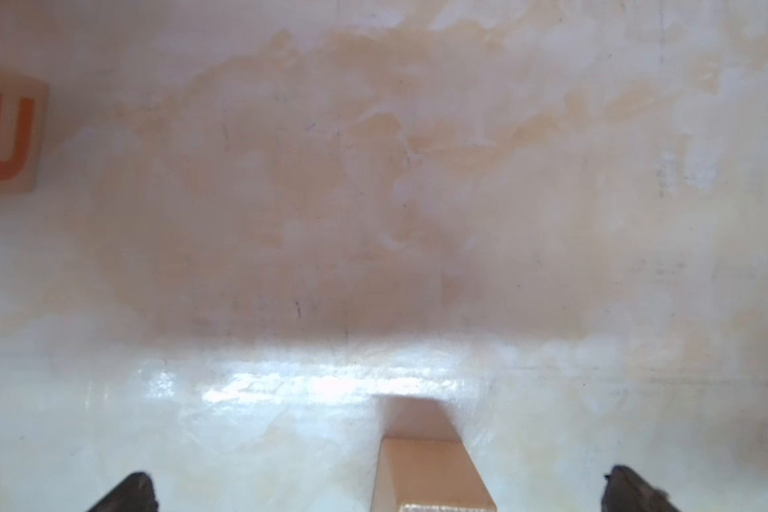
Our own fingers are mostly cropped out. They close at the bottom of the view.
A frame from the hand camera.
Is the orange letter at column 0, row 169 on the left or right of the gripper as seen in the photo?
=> left
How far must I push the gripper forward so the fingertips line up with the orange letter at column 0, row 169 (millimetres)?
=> 42
